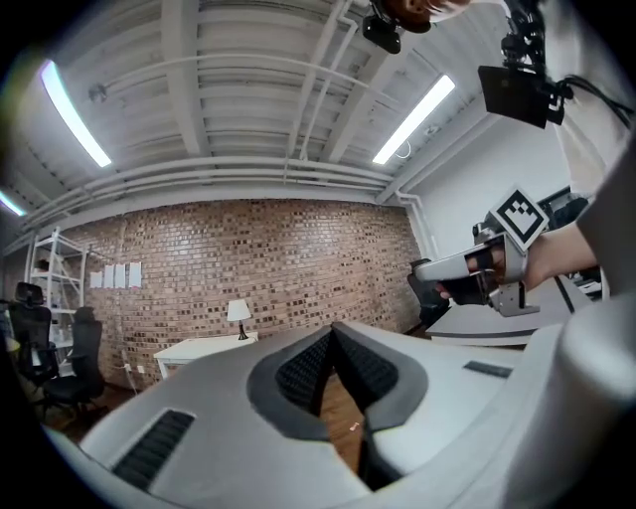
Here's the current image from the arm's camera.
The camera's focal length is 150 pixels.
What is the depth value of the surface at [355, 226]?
7.2 feet

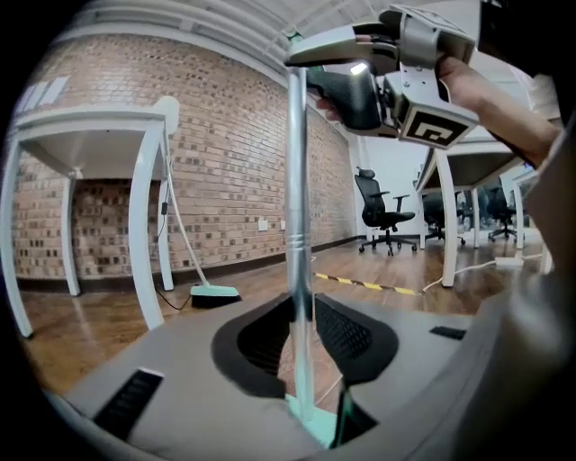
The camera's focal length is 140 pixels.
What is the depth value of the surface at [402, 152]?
5.9 feet

